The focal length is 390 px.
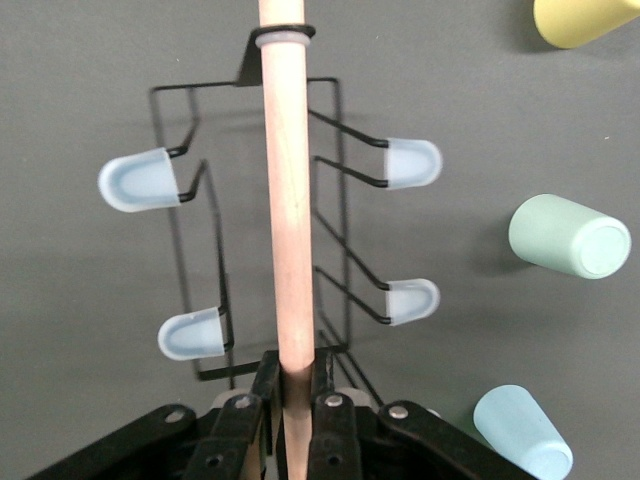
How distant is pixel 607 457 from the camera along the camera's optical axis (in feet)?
1.637

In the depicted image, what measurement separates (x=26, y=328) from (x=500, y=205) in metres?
0.495

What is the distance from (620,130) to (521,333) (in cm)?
23.8

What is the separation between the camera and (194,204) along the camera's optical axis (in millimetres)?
370

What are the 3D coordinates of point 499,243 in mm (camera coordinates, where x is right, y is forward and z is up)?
(188, 412, 1)

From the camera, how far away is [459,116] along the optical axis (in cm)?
37.6

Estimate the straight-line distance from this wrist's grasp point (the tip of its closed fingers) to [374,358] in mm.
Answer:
281

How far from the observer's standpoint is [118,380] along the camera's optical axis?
404 mm

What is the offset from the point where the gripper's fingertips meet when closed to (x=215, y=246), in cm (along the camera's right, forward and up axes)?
(-9.6, 21.7, 6.0)

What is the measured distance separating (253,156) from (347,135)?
91mm

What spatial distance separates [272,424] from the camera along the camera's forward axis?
133 mm

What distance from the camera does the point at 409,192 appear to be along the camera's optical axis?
1.275ft

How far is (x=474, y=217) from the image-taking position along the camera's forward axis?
1.320ft

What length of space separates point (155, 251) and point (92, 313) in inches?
3.61

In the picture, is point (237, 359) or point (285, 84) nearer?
point (285, 84)

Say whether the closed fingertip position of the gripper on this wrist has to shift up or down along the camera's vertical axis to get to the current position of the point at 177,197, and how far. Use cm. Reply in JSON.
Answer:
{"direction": "up", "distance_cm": 8.0}

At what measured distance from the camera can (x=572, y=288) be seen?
436 mm

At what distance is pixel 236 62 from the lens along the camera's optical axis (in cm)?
34.3

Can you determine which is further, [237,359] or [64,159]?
[237,359]

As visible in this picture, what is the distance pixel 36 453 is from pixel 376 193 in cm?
45.4

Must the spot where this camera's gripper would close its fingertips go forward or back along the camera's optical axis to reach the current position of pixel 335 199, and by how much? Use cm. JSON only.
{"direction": "forward", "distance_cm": 21.8}

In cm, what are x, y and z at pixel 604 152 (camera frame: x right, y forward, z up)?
(29.4, 40.1, 9.6)

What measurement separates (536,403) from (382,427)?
1.389 ft

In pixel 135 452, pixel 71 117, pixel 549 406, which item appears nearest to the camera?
pixel 135 452

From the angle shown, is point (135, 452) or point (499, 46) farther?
point (499, 46)

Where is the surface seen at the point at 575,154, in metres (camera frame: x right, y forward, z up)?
(0.261, 0.398, 0.093)

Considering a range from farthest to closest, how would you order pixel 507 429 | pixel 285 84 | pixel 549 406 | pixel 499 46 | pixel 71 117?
pixel 549 406 > pixel 507 429 > pixel 499 46 > pixel 71 117 > pixel 285 84
